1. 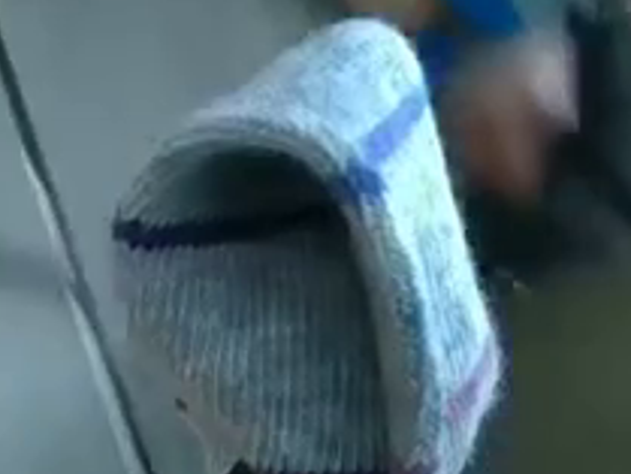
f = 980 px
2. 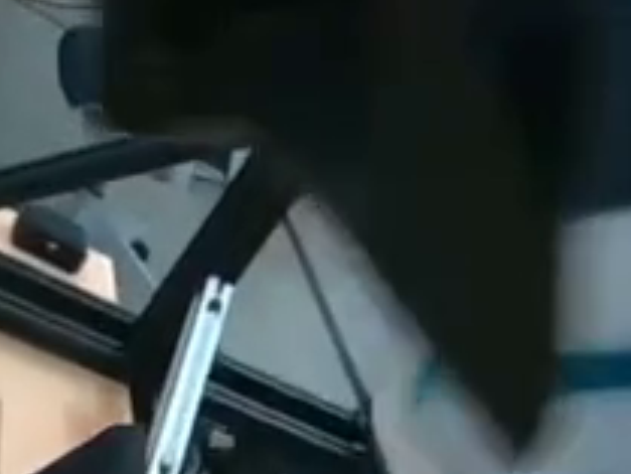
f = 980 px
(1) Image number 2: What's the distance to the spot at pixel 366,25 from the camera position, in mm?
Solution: approx. 88mm
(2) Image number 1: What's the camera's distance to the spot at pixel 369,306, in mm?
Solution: approx. 80mm
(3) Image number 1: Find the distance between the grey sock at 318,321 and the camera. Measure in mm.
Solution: approx. 81mm
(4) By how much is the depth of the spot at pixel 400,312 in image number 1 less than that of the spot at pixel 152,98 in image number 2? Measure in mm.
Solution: 39mm
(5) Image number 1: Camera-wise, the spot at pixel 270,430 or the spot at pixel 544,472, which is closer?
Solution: the spot at pixel 270,430
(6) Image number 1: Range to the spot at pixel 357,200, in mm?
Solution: approx. 75mm
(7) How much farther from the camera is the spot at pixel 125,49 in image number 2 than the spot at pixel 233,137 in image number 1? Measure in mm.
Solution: 33mm
